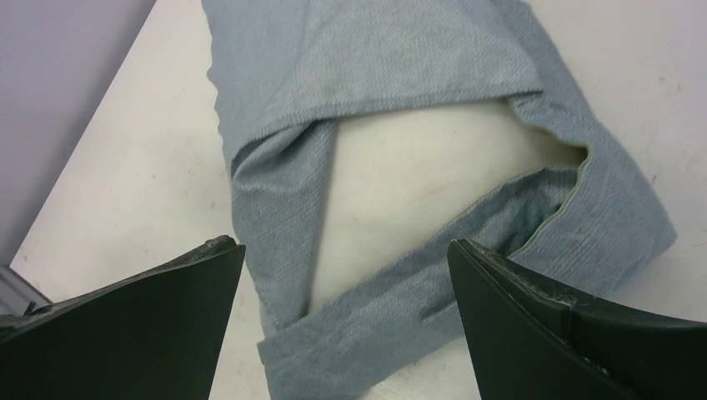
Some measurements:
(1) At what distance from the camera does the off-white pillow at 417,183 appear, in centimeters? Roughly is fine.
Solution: It's 23 cm away.
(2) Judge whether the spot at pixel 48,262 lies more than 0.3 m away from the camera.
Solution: Yes.
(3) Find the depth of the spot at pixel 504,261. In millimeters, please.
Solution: Its depth is about 111 mm.
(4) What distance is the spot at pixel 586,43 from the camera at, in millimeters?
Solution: 397 mm, roughly.
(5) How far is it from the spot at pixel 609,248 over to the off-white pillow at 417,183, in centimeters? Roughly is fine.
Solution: About 11 cm.
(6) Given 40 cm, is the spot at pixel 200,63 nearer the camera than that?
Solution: No.
